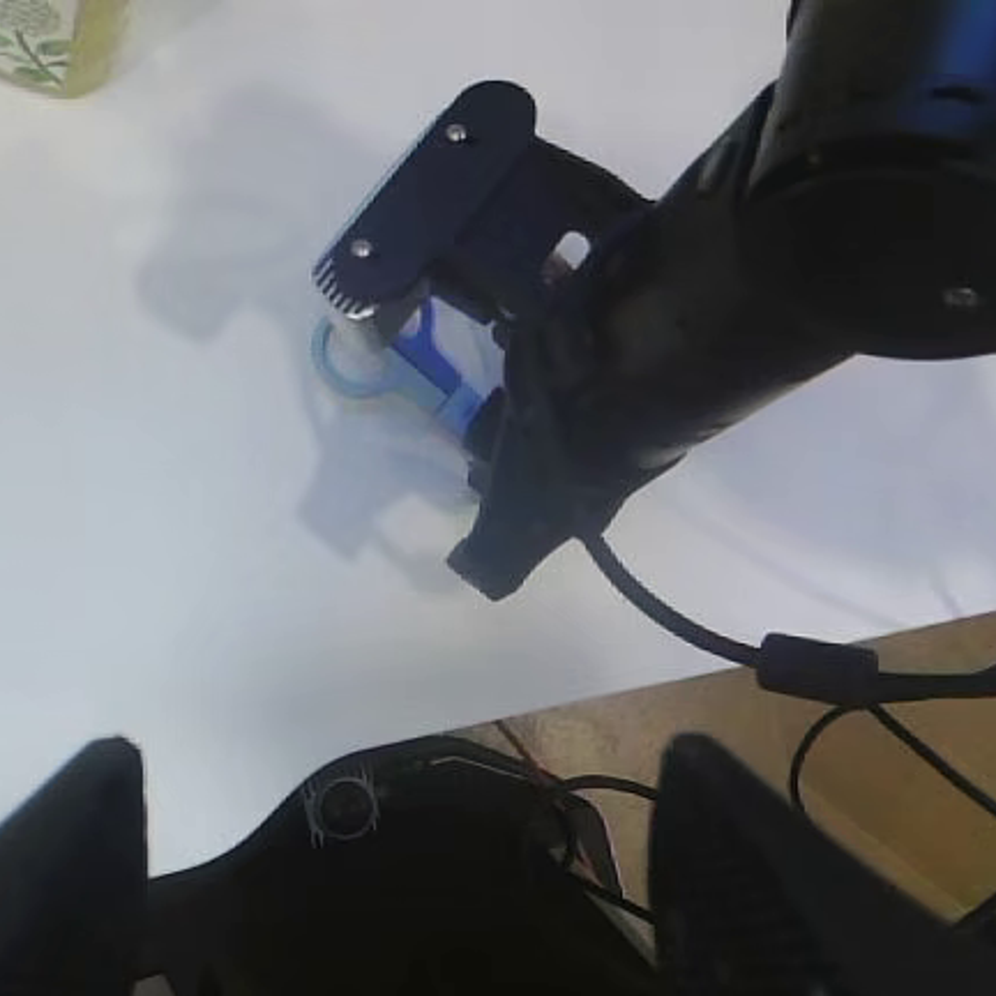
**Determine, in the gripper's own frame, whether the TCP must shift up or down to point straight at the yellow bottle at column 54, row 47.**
Up.

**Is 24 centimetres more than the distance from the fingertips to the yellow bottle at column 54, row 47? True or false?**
False.

